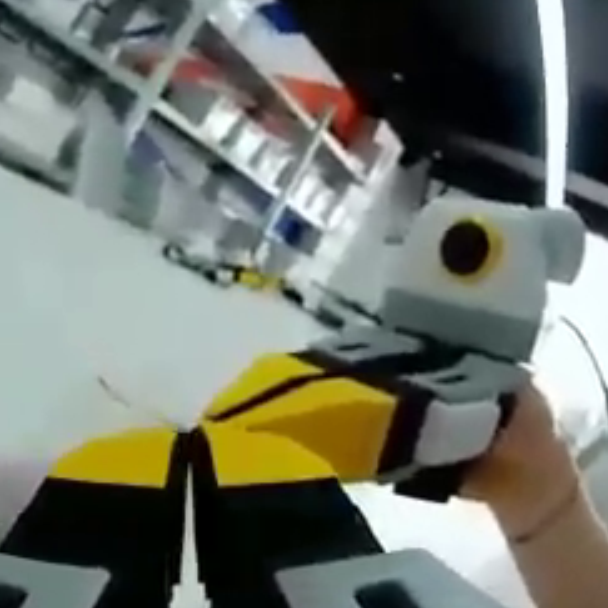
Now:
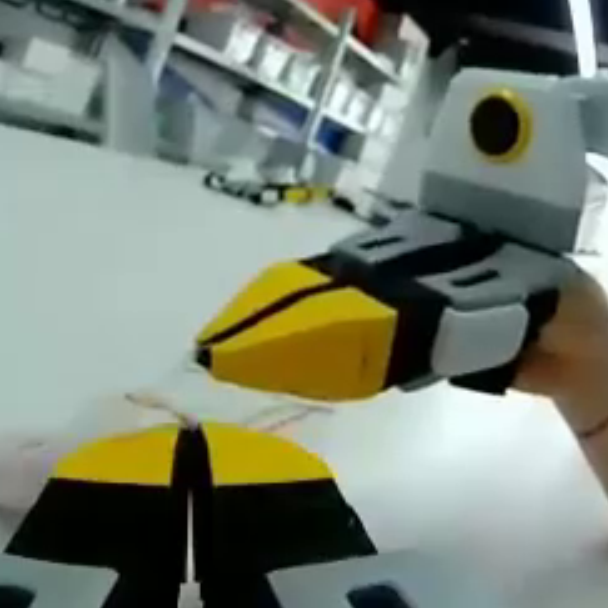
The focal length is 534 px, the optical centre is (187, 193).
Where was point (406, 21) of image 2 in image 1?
[383, 126]
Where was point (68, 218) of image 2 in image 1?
[36, 262]
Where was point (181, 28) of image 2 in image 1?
[164, 95]
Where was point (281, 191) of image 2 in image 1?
[236, 272]
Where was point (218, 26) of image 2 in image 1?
[200, 100]
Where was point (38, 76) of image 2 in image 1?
[18, 114]
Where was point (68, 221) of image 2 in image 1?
[36, 264]
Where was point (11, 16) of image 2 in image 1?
[2, 48]
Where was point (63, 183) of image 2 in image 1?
[33, 226]
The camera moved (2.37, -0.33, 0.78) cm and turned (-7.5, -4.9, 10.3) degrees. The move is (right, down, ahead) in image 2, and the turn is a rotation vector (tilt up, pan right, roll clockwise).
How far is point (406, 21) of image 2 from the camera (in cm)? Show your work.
Match in image 1: (383, 126)
Lens distortion: too large to triangulate
Depth ≈ 470.4 cm
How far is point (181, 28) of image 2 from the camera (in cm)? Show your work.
Match in image 1: (164, 95)
Lens distortion: small
Corrected for the turn = (164, 95) rotated by (7.5, 4.9, -10.3) degrees = (185, 23)
Parallax in y = 23 - 28 = -5 px, too small to triangulate
Depth ≈ 317.7 cm
